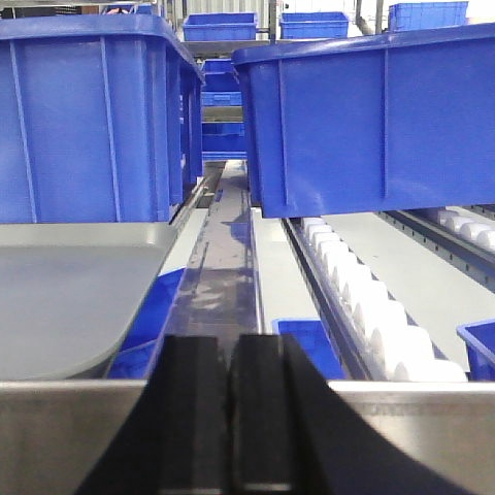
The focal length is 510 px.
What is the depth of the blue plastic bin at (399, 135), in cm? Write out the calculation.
True span ≈ 16.8 cm
Edge pixels: (392, 34), (404, 208)
Span in pixels = sqrt((404 - 392)^2 + (208 - 34)^2) = 174 px
Depth = focal length * true span / span in pixels = 510 * 16.8 / 174 = 49.2 cm
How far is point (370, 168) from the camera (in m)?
0.510
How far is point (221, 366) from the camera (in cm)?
9.4
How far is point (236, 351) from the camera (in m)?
0.100
